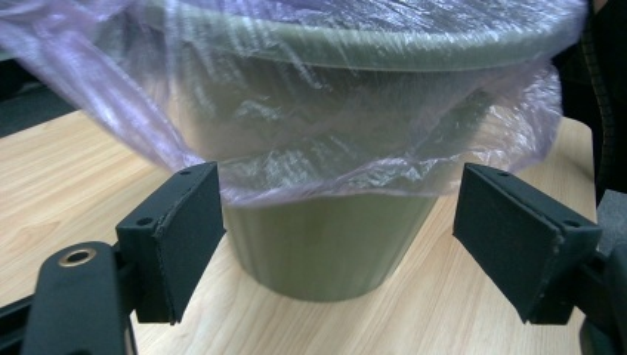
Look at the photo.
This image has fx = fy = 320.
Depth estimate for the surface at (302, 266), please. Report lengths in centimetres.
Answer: approximately 20.9 centimetres
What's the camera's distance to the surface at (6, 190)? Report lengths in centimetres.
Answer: approximately 31.3 centimetres
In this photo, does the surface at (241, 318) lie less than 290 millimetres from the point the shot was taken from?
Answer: yes
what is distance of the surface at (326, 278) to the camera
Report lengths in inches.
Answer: approximately 8.5 inches
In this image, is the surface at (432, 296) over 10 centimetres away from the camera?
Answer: yes
